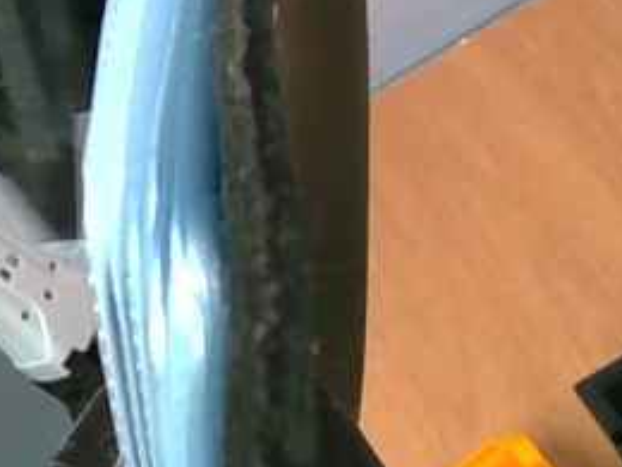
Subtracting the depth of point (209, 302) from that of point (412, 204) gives 66.5 cm.
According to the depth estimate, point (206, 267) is 6.2 cm from the camera.
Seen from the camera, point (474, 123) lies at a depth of 75.0 cm.
